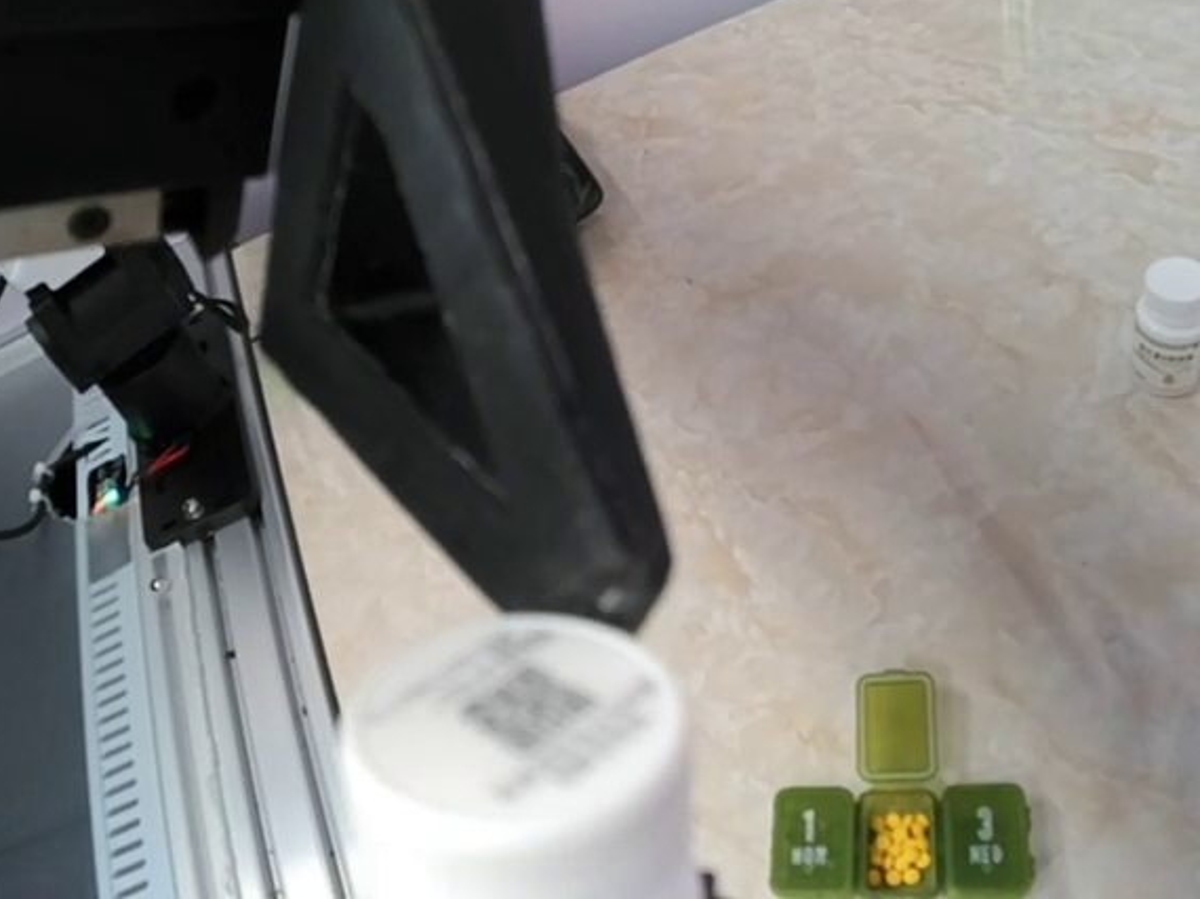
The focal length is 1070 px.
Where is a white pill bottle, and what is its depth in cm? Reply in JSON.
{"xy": [518, 767], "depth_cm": 6.9}
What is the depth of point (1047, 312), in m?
0.503
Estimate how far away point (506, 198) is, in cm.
8.8
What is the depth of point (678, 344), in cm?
56.8
